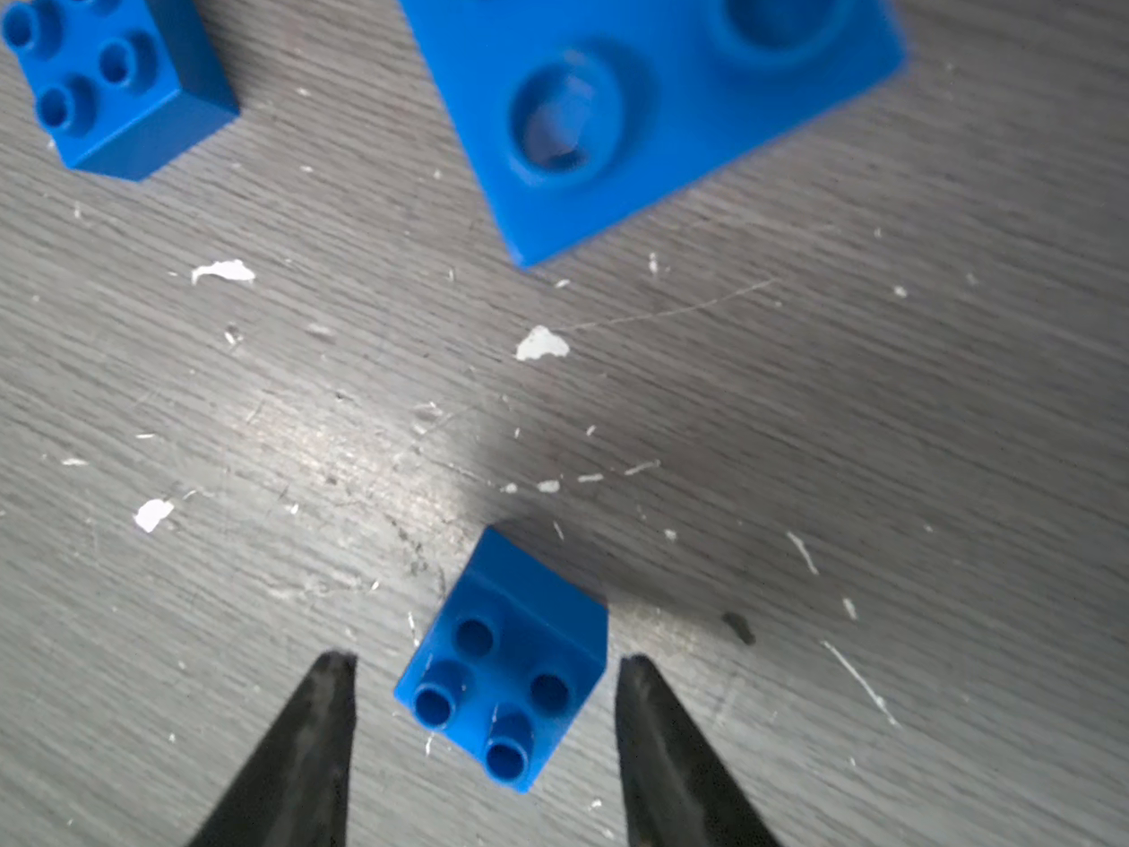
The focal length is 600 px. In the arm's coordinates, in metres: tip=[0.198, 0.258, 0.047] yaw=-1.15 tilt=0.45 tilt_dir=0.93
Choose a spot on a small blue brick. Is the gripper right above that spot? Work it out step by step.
Small blue brick: at (107, 42)
Going straight down, the gripper lands at: (538, 623)
Error right in the picture ≈ -0.080 m
Error up in the picture ≈ 0.100 m
Picture right, in the arm's axes = (cos(yaw), sin(yaw)) = (cos(-1.15), sin(-1.15)) = (0.408, -0.913)
Picture up, in the arm's axes = (-sin(yaw), cos(yaw)) = (0.913, 0.408)
Move = error right × picture right + error up × picture up = -0.080 × (0.408, -0.913) + 0.100 × (0.913, 0.408) = (0.059, 0.114) m
Target = tip + move = (0.198, 0.258) + (0.059, 0.114) = (0.257, 0.372) m
Distance to move = √(0.059² + 0.114²) = 0.128 m
Lined up (within 0.02 m)? 0.128 ≥ 0.02, so no
